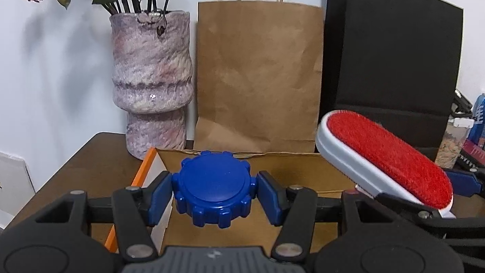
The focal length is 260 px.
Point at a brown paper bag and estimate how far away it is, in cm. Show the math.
Position in the image: (259, 77)
Endpoints: (197, 49), (322, 53)
Apparent size = √((322 − 197)² + (53 − 49)²) = 125 px
Actual size ≈ 20.4 cm
Depth = focal length × actual size ÷ apparent size = 260 × 20.4 ÷ 125 = 42.4 cm
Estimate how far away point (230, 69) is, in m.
0.401
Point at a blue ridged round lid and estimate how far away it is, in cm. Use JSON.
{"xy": [212, 188], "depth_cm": 13.8}
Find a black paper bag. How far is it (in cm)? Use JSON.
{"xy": [394, 56], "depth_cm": 30.9}
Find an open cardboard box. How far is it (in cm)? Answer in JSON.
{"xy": [298, 169], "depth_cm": 33.3}
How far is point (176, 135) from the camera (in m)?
0.424
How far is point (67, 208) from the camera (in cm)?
8.1
